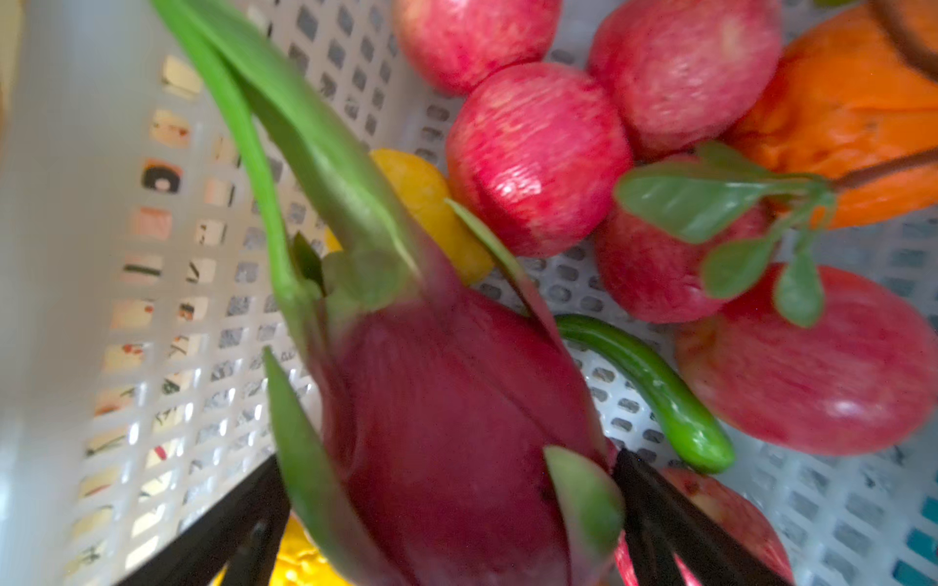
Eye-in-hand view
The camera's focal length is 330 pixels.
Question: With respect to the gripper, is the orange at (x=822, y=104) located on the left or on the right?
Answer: For alignment with the orange at (x=822, y=104), the direction of travel is right.

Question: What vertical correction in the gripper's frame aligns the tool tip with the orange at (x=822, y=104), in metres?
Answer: In the gripper's own frame, the vertical correction needed to align with the orange at (x=822, y=104) is 0.088 metres up.

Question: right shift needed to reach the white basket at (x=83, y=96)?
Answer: No.

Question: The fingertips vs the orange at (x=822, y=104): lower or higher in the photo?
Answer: The fingertips are lower in the photo.

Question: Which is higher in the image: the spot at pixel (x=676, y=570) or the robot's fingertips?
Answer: The robot's fingertips are higher in the image.

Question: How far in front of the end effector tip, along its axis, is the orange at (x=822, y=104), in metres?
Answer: The forward distance from the fingertips along the gripper's pointing direction to the orange at (x=822, y=104) is 0.045 metres.

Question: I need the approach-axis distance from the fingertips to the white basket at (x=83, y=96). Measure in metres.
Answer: Only counting the approach direction, the white basket at (x=83, y=96) is forward of the fingertip plane by 0.010 metres.

